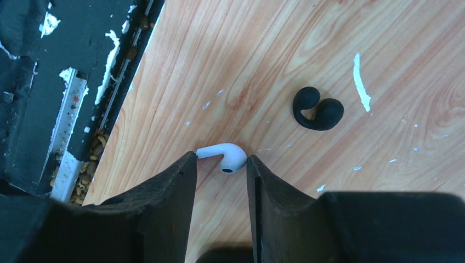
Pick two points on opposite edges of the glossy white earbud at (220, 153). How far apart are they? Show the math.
Physical size ≈ 2.5 cm
Endpoints: (208, 146), (243, 166)
Size in pixels = √((243 − 208)² + (166 − 146)²) = 40 px
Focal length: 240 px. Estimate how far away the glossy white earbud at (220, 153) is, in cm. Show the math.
Depth = focal length × physical size / size in pixels = 240 × 2.5 / 40 = 15.0 cm
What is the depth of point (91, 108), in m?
0.144
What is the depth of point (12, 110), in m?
0.148
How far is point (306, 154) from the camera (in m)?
0.147
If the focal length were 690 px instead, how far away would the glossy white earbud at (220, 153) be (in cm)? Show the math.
Depth = focal length × physical size / size in pixels = 690 × 2.5 / 40 = 43.1 cm
